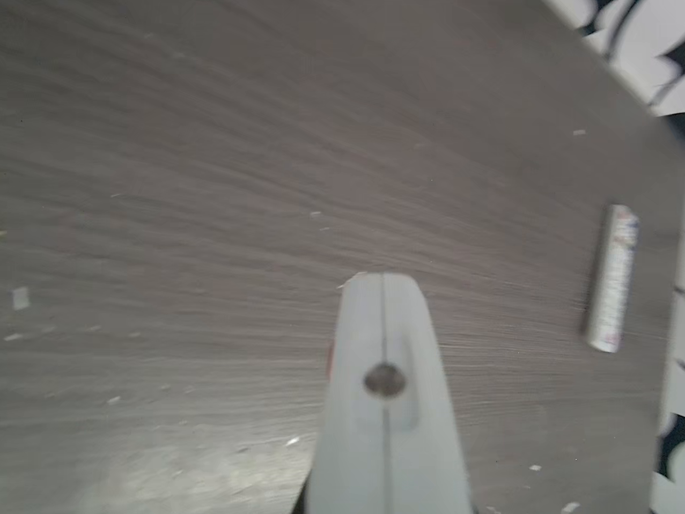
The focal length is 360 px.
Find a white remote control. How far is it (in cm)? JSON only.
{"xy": [623, 221], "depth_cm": 49.3}
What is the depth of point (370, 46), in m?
0.285
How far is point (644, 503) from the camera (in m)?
0.612
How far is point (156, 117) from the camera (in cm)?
20.8
